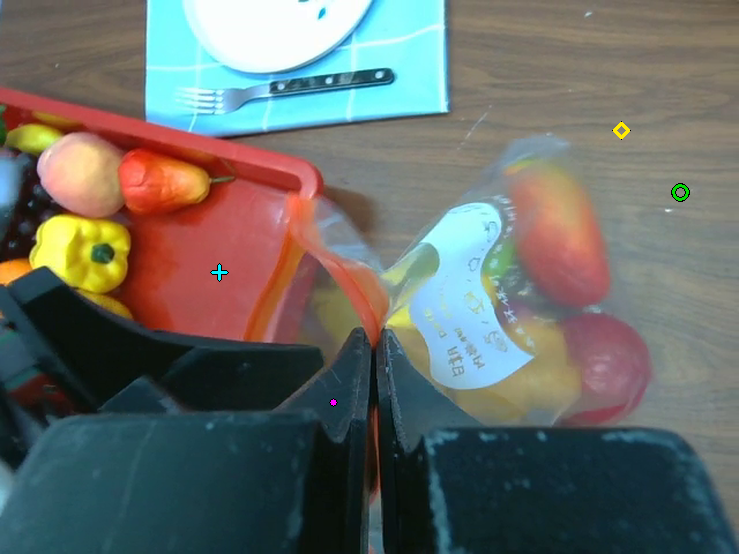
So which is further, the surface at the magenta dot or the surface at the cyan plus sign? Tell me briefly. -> Probably the surface at the cyan plus sign.
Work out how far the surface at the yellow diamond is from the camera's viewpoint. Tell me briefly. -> 34.6 cm or so.
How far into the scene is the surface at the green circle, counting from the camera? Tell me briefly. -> 33.4 cm or so.
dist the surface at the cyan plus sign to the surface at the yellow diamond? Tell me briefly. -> Around 36.8 cm.
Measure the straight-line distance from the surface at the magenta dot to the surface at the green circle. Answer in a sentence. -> It's about 35.2 cm.
